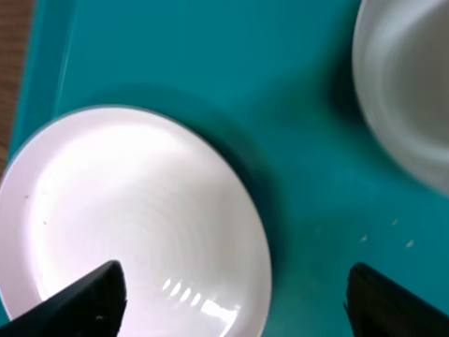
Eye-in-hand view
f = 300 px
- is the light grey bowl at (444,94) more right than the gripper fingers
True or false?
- True.
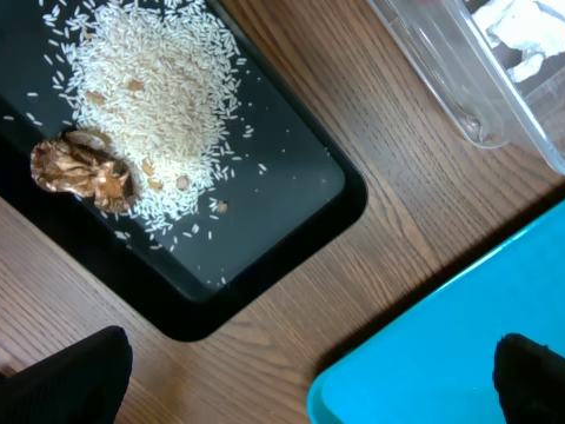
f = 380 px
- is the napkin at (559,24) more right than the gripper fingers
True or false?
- True.
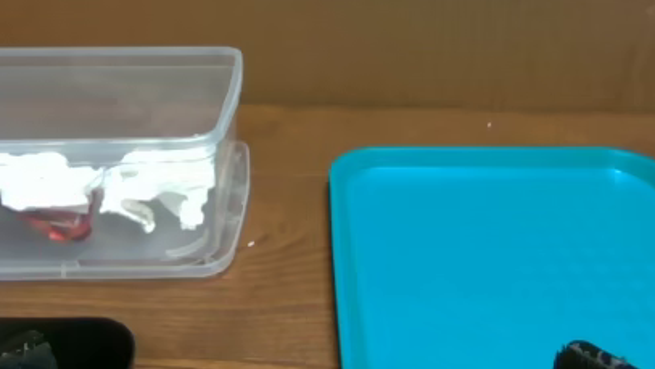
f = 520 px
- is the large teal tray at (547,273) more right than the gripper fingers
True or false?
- True.
